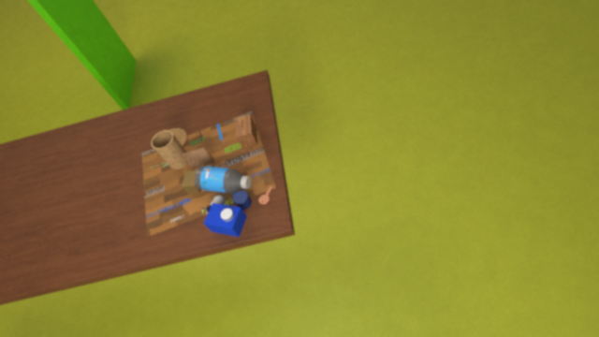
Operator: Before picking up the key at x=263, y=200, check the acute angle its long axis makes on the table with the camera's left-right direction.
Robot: 80 deg
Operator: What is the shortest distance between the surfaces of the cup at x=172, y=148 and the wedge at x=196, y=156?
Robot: 1.7 cm
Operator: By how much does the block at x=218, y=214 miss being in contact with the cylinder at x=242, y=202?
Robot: 1.4 cm
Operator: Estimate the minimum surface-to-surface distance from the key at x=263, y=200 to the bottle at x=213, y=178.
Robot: 3.4 cm
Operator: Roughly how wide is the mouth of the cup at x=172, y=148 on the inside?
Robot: 5.3 cm
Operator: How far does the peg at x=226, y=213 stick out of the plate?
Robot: 1.3 cm
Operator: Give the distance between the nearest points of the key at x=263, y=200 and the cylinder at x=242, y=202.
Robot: 1.8 cm
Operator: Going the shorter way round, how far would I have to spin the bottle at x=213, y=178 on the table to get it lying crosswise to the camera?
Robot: 13 deg
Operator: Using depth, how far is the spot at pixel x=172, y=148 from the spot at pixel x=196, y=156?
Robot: 6.0 cm
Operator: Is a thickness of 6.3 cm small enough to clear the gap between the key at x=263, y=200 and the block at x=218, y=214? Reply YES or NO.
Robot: NO
